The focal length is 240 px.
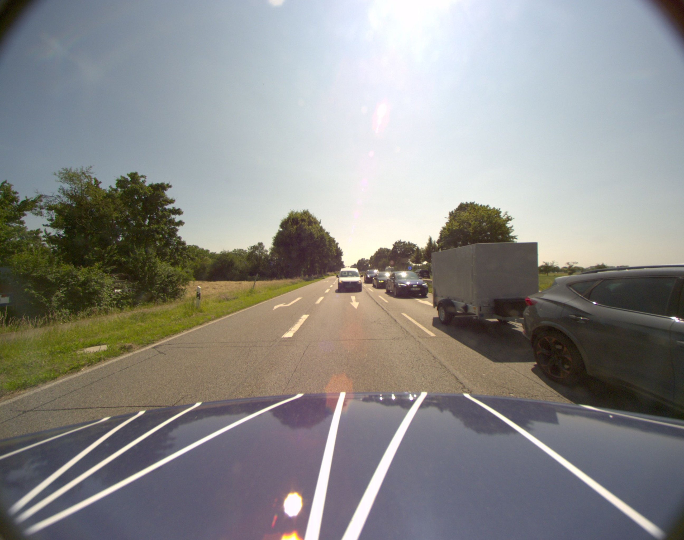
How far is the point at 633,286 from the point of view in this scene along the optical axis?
2.70m

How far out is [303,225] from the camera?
42982mm

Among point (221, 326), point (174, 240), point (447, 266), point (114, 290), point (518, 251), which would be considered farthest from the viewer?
point (174, 240)

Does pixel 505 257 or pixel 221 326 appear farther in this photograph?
pixel 221 326

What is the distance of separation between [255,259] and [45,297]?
57015 millimetres

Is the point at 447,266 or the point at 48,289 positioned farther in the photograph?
the point at 48,289

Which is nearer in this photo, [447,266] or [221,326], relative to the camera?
[447,266]

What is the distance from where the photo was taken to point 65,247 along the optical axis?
18.8 metres

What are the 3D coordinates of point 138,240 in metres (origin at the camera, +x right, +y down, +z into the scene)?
(-16.53, -2.62, 19.35)

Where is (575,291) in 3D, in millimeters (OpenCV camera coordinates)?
(3051, 250, 3159)

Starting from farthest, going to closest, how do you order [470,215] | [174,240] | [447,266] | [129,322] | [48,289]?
1. [470,215]
2. [174,240]
3. [48,289]
4. [129,322]
5. [447,266]

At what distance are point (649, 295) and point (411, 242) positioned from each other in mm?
79269

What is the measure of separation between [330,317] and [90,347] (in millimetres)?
6281

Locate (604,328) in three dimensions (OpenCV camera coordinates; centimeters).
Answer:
(281, 60, 259)

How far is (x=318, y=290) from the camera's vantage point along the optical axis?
2084cm

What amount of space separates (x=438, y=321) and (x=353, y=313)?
3164mm

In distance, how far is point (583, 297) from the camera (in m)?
3.02

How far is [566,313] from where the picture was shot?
3060 mm

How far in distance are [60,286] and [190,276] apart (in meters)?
9.16

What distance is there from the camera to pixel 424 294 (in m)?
12.9

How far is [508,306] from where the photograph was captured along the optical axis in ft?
17.1

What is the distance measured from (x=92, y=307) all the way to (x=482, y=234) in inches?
1570

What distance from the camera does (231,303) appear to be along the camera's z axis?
1333 cm
